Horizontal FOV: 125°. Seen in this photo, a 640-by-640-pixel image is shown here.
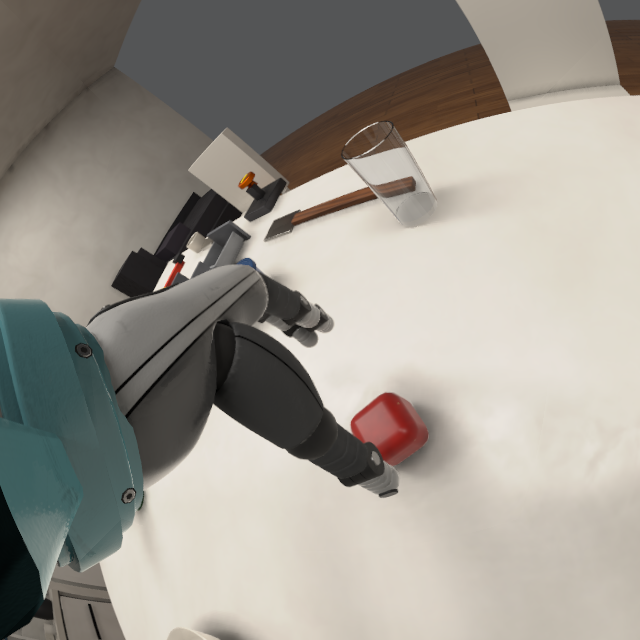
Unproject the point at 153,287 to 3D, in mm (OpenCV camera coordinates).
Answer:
(-1416, -276, 2219)

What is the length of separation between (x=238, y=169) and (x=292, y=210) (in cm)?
115.2

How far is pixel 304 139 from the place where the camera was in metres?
3.654

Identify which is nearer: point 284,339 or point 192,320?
point 192,320

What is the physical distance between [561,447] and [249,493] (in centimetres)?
33.5

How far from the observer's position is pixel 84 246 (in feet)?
8.044

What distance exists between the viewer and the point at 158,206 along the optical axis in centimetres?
306.9

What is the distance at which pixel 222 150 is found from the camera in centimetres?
136.2

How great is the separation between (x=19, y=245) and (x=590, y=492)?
3905 millimetres

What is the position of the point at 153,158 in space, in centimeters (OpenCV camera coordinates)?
(-212.6, -206.2, 294.4)

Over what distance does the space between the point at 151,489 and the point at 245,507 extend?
13.87 inches

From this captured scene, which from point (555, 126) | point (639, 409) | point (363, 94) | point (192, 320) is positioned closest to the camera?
point (192, 320)

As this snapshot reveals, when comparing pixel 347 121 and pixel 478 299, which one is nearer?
pixel 478 299

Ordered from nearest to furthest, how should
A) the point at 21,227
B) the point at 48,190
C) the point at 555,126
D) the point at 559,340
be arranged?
the point at 559,340, the point at 555,126, the point at 21,227, the point at 48,190

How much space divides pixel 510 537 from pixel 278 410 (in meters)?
0.200

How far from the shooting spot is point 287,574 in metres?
0.227

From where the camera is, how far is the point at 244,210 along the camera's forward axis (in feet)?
6.097

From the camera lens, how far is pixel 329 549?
219 millimetres

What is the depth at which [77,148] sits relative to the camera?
7.236ft

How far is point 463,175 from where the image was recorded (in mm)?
322

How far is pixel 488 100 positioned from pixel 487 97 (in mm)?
63

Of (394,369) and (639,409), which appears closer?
(639,409)

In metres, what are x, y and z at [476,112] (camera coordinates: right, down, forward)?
(1.128, -1.496, 1.538)
